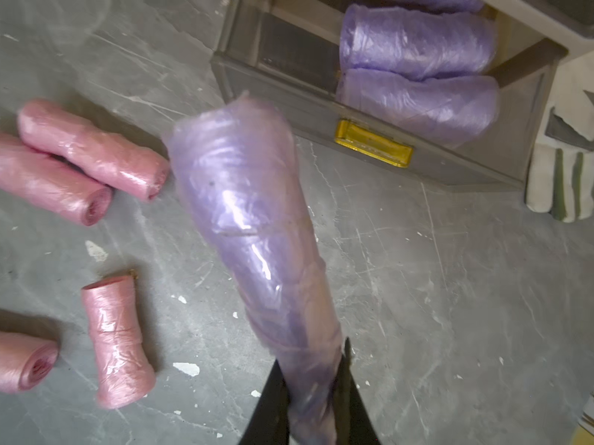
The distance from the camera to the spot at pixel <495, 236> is 325 millimetres.
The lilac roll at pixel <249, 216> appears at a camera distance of 63 millimetres.
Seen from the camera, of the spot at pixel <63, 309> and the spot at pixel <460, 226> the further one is the spot at pixel <460, 226>.
